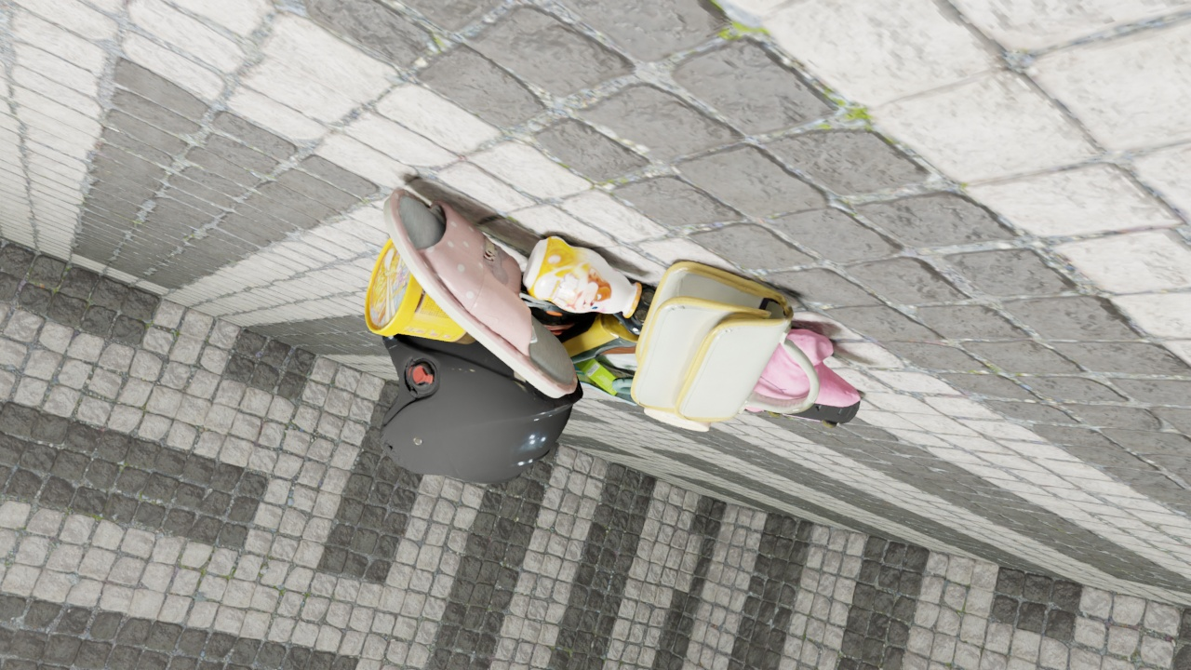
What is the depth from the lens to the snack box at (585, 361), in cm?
123.3
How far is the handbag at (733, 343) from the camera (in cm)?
79.5
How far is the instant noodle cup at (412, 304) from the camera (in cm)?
97.7
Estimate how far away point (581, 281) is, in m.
0.78
